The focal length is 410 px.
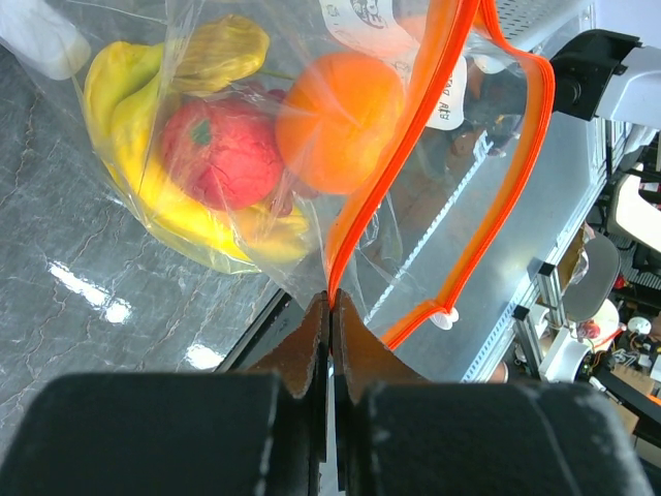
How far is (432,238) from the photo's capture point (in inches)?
21.17

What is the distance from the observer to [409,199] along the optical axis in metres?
0.484

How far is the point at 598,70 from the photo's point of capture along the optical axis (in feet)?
1.278

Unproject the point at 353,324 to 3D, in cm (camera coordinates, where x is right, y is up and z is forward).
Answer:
(0.5, -2.1, 11.1)

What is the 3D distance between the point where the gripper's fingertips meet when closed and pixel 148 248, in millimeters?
203

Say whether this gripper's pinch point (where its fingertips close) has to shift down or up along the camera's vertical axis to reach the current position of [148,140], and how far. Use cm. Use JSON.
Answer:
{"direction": "up", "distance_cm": 7.6}

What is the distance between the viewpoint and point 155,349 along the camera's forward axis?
1.067 ft

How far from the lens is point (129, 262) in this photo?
292mm

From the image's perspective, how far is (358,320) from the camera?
0.379 feet

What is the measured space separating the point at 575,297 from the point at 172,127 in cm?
145.8

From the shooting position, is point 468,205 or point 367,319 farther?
point 468,205

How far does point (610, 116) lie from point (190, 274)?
17.05 inches

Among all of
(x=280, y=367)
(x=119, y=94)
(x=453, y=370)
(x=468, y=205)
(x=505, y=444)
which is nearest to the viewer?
(x=505, y=444)

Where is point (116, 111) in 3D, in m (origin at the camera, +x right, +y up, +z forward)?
(-0.115, 0.073, 0.210)

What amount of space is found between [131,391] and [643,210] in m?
3.198

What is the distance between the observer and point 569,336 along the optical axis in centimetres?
98.0

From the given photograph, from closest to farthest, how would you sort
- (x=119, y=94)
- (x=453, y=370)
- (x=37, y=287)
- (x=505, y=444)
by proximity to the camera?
1. (x=505, y=444)
2. (x=119, y=94)
3. (x=37, y=287)
4. (x=453, y=370)

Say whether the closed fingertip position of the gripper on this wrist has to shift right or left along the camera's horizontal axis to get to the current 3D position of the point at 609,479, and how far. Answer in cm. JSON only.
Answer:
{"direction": "right", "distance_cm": 2.1}

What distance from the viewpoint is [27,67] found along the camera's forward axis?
0.219 meters

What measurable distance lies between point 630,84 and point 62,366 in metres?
0.539

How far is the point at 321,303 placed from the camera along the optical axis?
132mm

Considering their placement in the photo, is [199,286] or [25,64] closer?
[25,64]

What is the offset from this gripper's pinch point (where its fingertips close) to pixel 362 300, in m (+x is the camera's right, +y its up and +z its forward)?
(0.032, -0.041, 0.329)

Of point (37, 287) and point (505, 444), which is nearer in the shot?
point (505, 444)

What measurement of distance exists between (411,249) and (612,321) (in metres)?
1.404

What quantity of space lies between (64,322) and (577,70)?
0.504 m

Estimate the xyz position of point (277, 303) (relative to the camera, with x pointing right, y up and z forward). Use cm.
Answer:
(-5.8, -5.2, 39.7)
